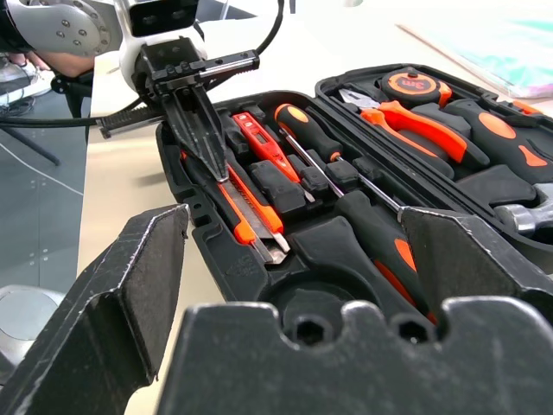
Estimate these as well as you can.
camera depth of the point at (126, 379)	6.5 centimeters
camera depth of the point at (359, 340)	4.5 centimeters
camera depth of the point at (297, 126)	28.2 centimeters
